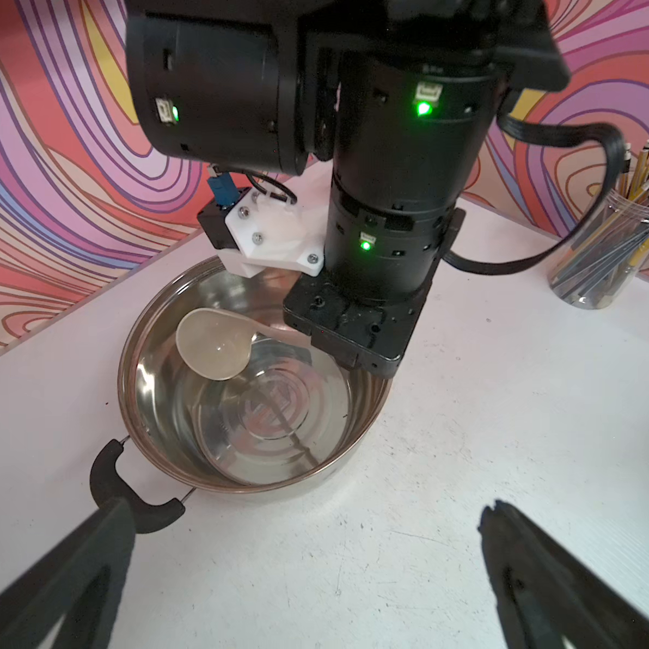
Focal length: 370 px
my fingertips and the shiny steel pot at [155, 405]: how far apart?
a: 20.3 cm
b: 13.8 cm
c: 29.7 cm
Answer: c
